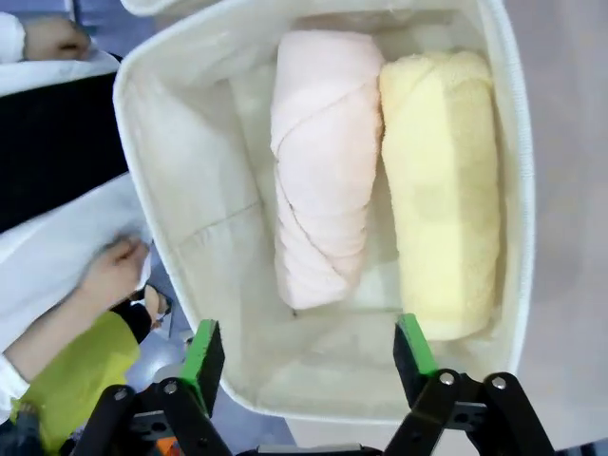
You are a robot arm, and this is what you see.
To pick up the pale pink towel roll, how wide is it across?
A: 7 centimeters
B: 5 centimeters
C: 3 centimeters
A
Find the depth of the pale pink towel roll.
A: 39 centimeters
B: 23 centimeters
B
